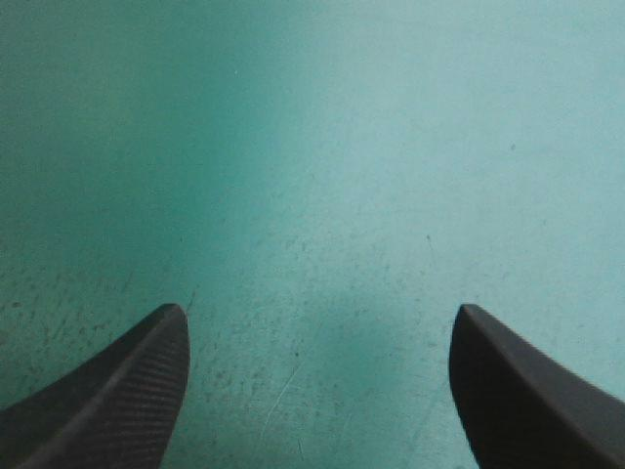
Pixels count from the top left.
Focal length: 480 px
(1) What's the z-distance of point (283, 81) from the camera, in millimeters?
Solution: 367
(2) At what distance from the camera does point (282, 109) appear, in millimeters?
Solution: 361
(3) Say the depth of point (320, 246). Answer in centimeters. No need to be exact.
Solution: 33
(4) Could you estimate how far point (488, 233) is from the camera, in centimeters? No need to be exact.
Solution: 33
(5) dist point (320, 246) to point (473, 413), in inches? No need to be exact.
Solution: 9
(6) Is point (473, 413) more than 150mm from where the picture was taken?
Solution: no
